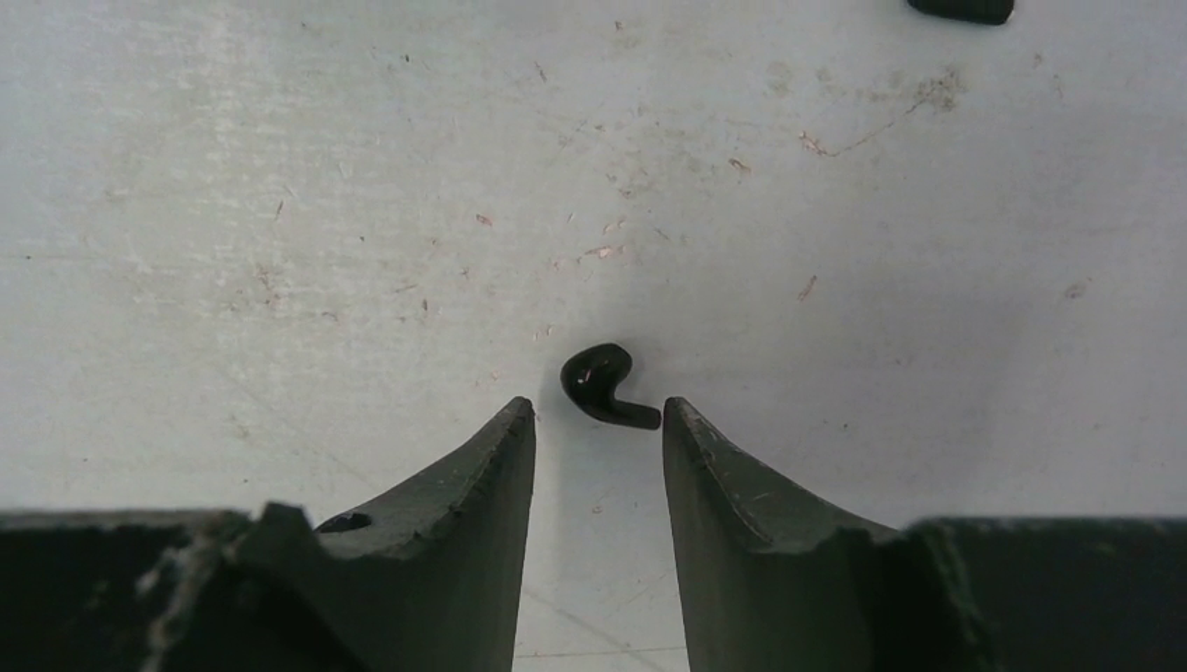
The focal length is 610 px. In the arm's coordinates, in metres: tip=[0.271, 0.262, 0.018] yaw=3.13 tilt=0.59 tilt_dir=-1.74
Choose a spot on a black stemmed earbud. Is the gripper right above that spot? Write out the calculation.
Black stemmed earbud: pixel (605, 388)
Going straight down, the gripper lands at: (593, 398)
Error right in the image ≈ 0.003 m
Error up in the image ≈ 0.002 m
Image right, in the arm's axes = (cos(yaw), sin(yaw)) = (cos(3.13), sin(3.13)) = (-1.000, 0.012)
Image up, in the arm's axes = (-sin(yaw), cos(yaw)) = (-0.012, -1.000)
Move = error right * image right + error up * image up = 0.003 * (-1.000, 0.012) + 0.002 * (-0.012, -1.000) = (-0.003, -0.002) m
New position = tip + move = (0.271, 0.262) + (-0.003, -0.002) = (0.268, 0.260) m
Length of the move = sqrt((-0.003)^2 + (-0.002)^2) = 0.004 m
Lined up (within 0.02 m)? 0.004 < 0.02, so yes
